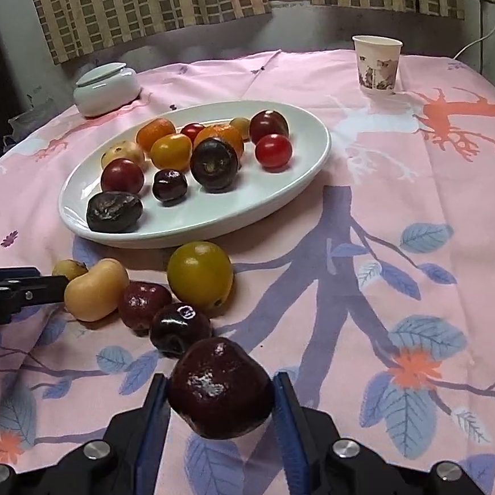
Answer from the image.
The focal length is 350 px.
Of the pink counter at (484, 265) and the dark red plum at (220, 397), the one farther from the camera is the pink counter.
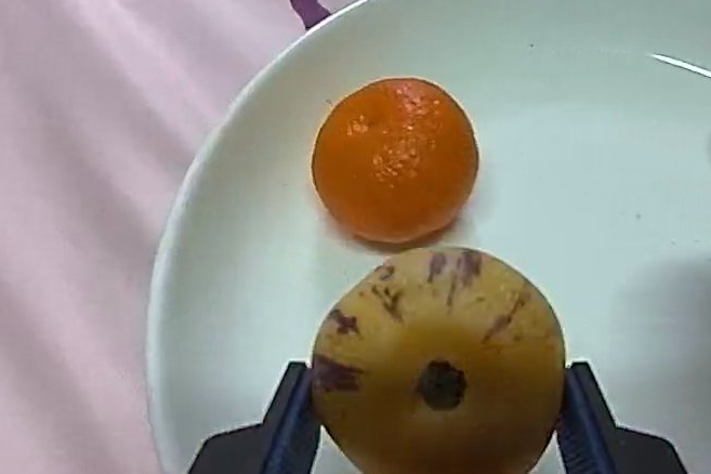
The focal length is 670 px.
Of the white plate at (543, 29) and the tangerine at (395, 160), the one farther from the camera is the white plate.
